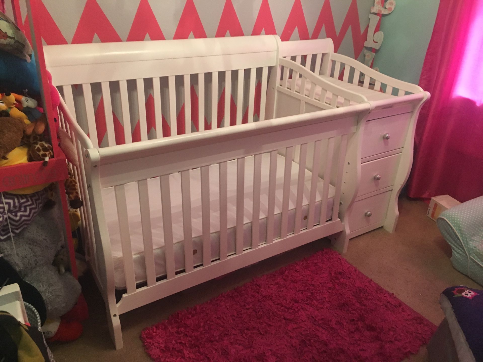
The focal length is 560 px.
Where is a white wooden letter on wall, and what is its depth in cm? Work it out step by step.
Location: (373, 36)
Edge pixels: (373, 14), (374, 48)
Span in the image = √((374 − 373)² + (48 − 14)²) = 34 px
Actual span ≈ 22.9 cm
Depth = focal length × actual span / span in the image = 560 × 22.9 / 34 = 377.2 cm
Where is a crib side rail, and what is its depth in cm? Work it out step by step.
Location: (218, 157)
Edge pixels: (100, 233), (359, 136)
Span in the image = √((359 − 100)² + (233 − 136)²) = 277 px
Actual span ≈ 120.5 cm
Depth = focal length × actual span / span in the image = 560 × 120.5 / 277 = 243.6 cm
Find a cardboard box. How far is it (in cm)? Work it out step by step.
Location: (440, 205)
Edge pixels: (427, 213), (453, 198)
Span in the image = √((453 − 427)² + (213 − 198)²) = 30 px
Actual span ≈ 18.1 cm
Depth = focal length × actual span / span in the image = 560 × 18.1 / 30 = 337.9 cm
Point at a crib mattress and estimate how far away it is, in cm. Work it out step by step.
Location: (197, 215)
Edge pixels: (110, 238), (332, 186)
Span in the image = √((332 − 110)² + (238 − 186)²) = 228 px
Actual span ≈ 108.1 cm
Depth = focal length × actual span / span in the image = 560 × 108.1 / 228 = 265.5 cm
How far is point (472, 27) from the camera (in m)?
3.10
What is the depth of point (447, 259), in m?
3.09
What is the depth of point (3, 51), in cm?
210.2
